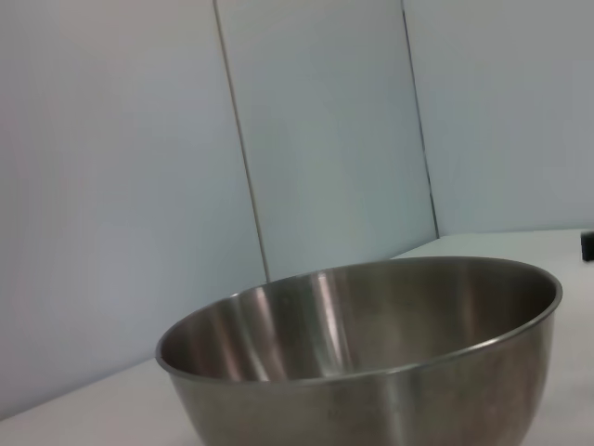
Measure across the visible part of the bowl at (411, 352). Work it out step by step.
Real size ~ 17.8 cm
Edges: (157, 351), (548, 351)
Size in the image = 548 - 157 = 391 px
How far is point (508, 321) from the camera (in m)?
0.307
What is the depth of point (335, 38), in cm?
75.6
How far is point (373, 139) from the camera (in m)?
0.812
